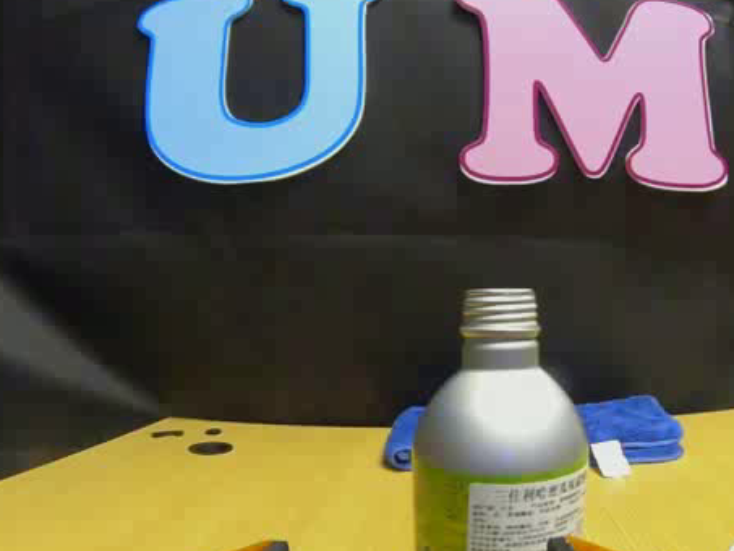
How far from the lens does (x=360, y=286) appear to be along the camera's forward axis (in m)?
0.614

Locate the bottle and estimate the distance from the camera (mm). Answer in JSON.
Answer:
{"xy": [496, 512], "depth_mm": 152}

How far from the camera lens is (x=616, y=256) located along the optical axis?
60.3 centimetres

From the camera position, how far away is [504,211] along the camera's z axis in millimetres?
592

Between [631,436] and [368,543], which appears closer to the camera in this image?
[368,543]

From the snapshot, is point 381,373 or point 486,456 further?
point 381,373

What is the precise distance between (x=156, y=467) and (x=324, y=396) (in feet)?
0.769

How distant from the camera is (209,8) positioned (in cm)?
59.4

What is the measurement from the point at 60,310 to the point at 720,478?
830 mm

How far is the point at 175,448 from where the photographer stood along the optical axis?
56.1cm

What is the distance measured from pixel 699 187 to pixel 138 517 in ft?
2.486

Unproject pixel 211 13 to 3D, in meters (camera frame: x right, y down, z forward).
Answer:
(-0.215, -0.398, 0.593)

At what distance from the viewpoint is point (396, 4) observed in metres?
0.579

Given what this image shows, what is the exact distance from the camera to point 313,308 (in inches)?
24.44

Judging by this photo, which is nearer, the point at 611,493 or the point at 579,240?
the point at 611,493

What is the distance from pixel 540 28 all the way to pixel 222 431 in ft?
2.350

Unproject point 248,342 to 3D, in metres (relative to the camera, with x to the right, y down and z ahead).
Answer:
(-0.149, 0.094, 0.632)

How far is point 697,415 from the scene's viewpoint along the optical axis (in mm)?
609

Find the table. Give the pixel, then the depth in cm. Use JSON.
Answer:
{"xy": [289, 495], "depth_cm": 42.9}
